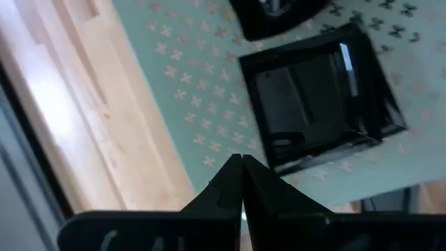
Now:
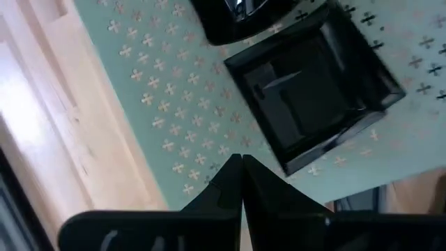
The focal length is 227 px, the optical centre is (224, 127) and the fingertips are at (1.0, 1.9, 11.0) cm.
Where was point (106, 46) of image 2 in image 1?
[142, 43]
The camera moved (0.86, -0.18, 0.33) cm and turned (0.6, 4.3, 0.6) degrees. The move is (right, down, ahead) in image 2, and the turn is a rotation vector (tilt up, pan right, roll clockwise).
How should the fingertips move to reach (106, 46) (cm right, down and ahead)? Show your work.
In image 1: (142, 43)
Lens distortion: small
Without the rotation = (142, 43) rotated by (-0.6, -4.3, -0.6) degrees = (122, 44)
Parallax in x = 122 − 106 = 16 px
Pixels from centre = 122 − 224 = -102 px
Depth = (focal length × move right − pixels from centre × move ahead) / parallax = (227 × 0.86 − (-102) × 0.33) / 16 = (195.22 − (-33.66)) / 16 = 228.88 / 16 = 14.3 cm
Right of the camera ≈ -7.6 cm
Down from the camera ≈ -5.2 cm
Offset = (right, down, depth) − fingertips = (-7.6, -5.2, 14.3) − (1.0, 1.9, 11.0) = (-8.6, -7.1, 3.3) cm
Is that point where the fingertips would close? no
